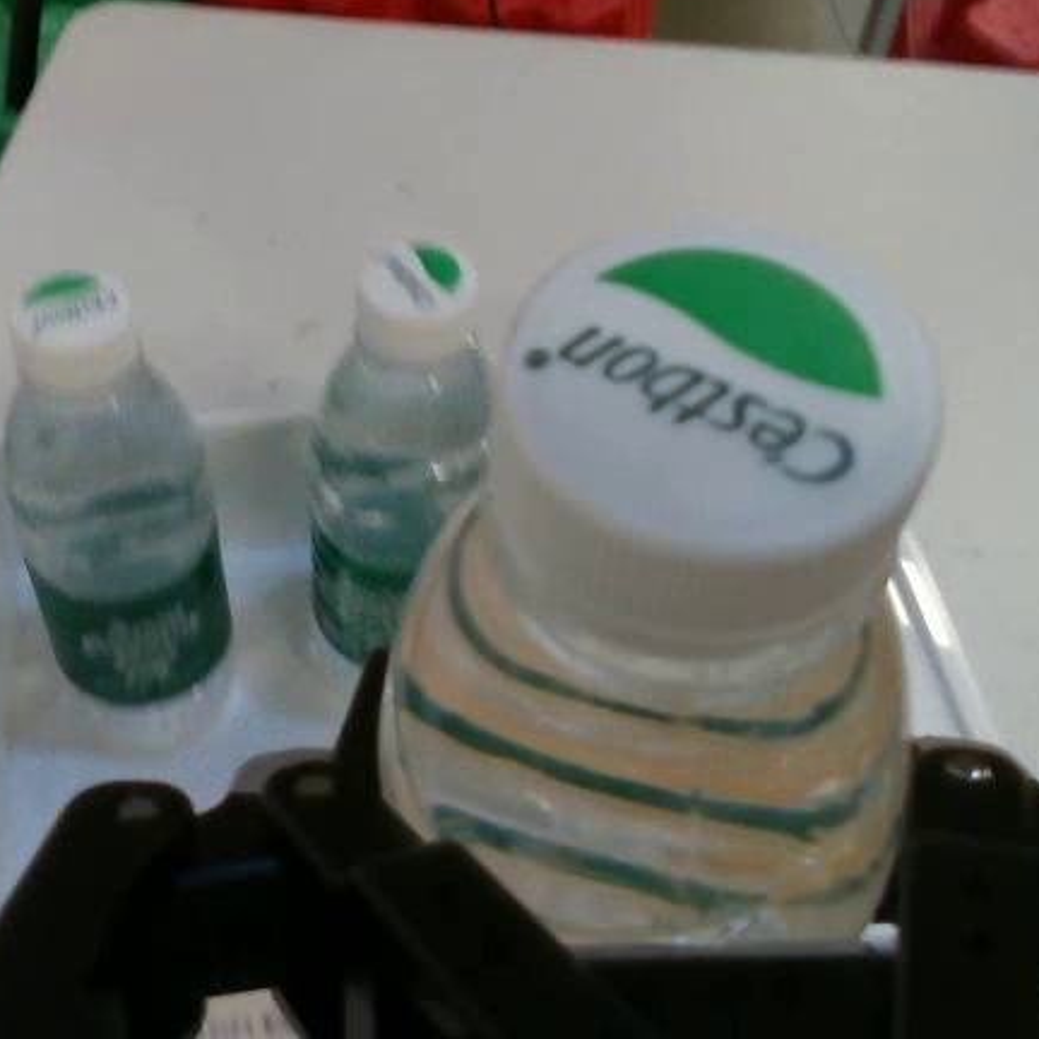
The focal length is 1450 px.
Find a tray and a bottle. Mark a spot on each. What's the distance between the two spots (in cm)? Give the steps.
Tray: at (13, 761), depth ~ 49.6 cm
Bottle: at (102, 448), depth ~ 38.7 cm
Offset across the image ~ 11.5 cm
Depth offset = 49.6 - 38.7 = 10.9 cm
Distance = sqrt(offset across the image**2 + depth offset**2) = sqrt(11.5**2 + 10.9**2) = 15.8 cm
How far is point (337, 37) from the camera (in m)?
0.774
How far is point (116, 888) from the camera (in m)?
0.118
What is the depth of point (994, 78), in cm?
73.4
